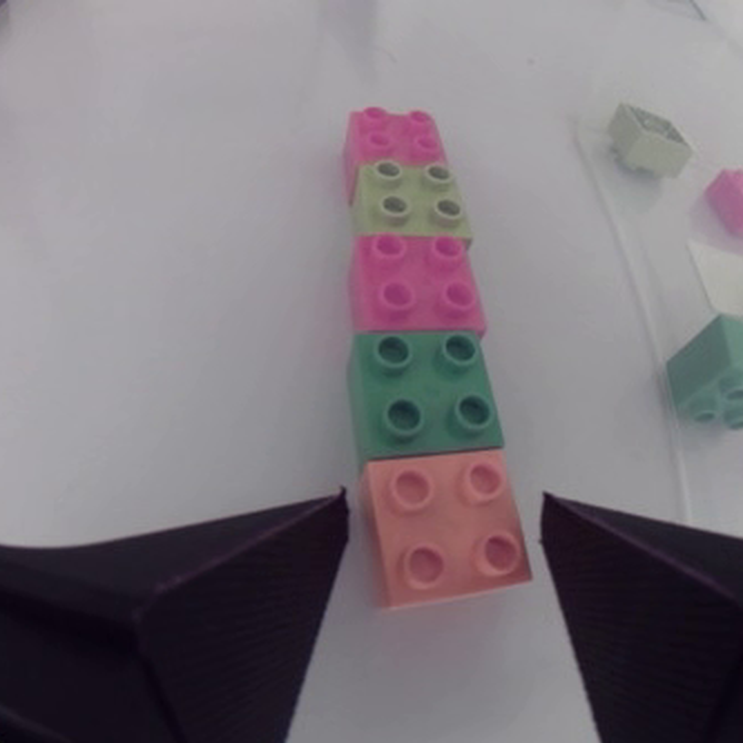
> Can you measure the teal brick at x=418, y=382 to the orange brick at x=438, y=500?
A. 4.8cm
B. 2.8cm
B
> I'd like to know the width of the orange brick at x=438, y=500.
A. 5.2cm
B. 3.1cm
B
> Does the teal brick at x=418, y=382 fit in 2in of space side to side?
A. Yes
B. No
A
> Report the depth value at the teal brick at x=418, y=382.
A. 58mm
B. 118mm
B
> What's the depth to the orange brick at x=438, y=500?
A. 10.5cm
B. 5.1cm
A
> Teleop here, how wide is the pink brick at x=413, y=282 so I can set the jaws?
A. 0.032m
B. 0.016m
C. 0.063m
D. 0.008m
A
